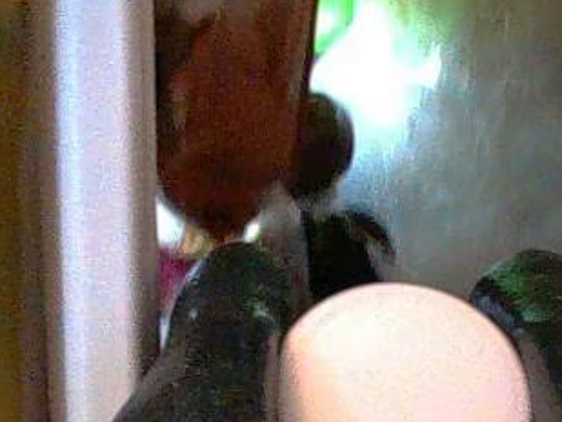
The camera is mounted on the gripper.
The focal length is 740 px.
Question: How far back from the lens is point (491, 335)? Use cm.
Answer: Maybe 7.9 cm.

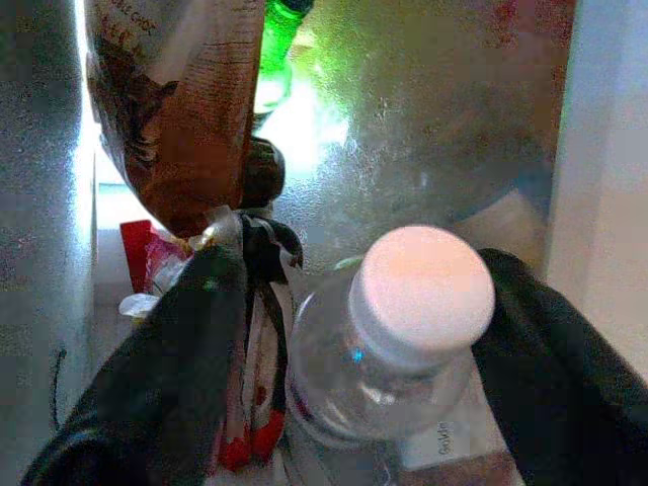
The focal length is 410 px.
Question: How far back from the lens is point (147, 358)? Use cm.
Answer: Maybe 6.3 cm.

